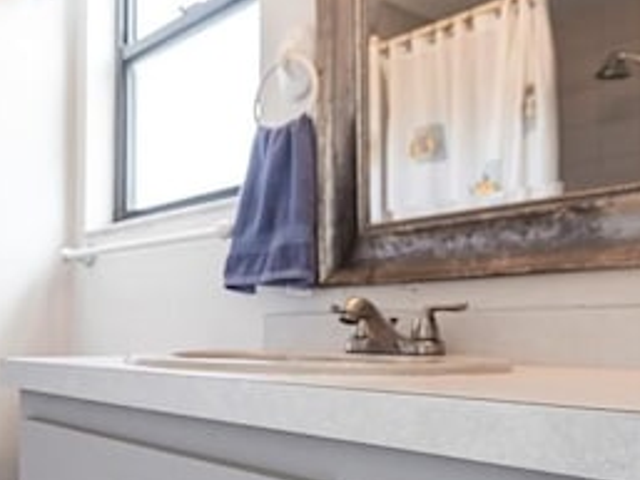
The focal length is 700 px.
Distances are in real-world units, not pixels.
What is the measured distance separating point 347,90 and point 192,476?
2.58ft

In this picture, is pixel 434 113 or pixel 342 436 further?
pixel 434 113

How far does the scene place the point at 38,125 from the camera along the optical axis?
6.04 ft

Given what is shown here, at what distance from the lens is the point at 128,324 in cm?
165

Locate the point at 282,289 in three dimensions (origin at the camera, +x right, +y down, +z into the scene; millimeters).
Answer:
(-73, 93, 1310)

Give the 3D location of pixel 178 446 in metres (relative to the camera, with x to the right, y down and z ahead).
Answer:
(-0.15, 0.22, 0.70)

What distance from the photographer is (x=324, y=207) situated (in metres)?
1.25

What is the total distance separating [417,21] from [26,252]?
1.11 m

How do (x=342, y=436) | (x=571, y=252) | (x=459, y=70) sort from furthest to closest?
1. (x=459, y=70)
2. (x=571, y=252)
3. (x=342, y=436)

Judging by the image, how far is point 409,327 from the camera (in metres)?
1.13

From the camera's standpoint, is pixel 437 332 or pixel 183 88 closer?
pixel 437 332

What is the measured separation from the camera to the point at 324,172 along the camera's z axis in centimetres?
126

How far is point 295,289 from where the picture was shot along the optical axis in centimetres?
128

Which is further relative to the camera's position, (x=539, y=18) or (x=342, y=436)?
(x=539, y=18)

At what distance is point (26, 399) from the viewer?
3.02 ft

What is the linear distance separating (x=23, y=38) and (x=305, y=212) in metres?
1.08

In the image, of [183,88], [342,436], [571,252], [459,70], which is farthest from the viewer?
[183,88]

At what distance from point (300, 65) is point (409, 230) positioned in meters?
0.37

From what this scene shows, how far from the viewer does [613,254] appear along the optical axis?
975 millimetres

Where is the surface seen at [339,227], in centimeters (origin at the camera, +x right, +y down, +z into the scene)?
(2, -2, 124)

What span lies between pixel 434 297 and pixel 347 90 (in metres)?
0.38

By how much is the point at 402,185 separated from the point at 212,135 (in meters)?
0.69

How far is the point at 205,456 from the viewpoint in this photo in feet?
2.22
